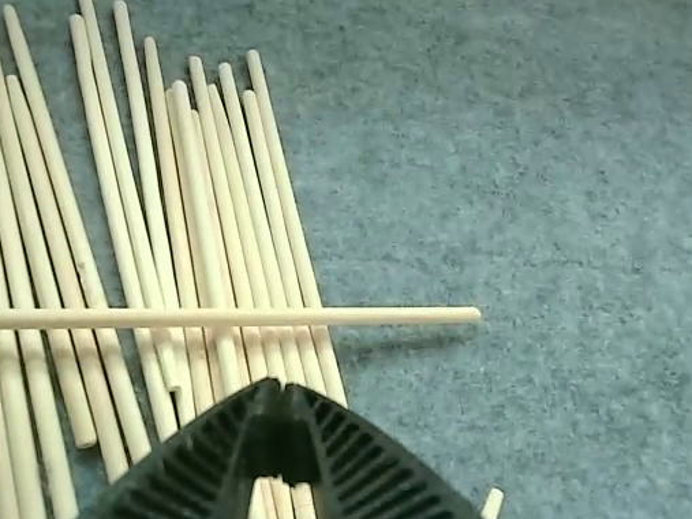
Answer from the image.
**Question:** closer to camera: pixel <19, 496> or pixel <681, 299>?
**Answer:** pixel <19, 496>

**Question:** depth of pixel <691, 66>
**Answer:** 0.348 m

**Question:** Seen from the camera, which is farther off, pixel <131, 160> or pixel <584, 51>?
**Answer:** pixel <584, 51>

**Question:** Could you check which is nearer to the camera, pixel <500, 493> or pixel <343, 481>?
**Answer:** pixel <343, 481>

